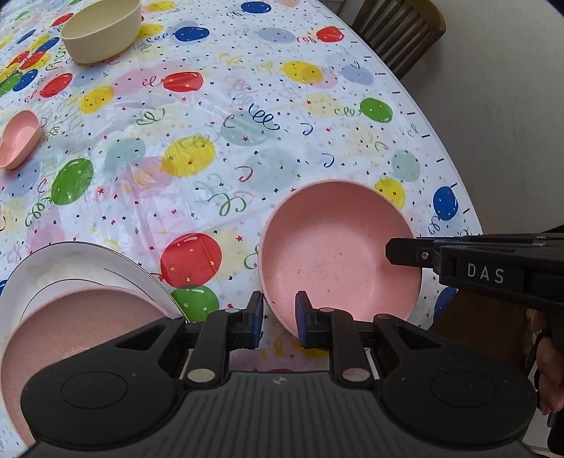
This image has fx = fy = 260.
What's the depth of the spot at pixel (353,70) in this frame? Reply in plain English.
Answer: That's 11.5 inches.
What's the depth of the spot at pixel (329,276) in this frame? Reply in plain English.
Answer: That's 7.6 inches.
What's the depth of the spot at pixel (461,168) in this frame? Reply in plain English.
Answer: That's 33.0 inches.
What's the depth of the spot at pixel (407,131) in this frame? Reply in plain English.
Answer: That's 11.2 inches.
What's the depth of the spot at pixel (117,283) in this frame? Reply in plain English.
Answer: That's 6.3 inches.
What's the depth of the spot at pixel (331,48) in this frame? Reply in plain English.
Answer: That's 11.8 inches.
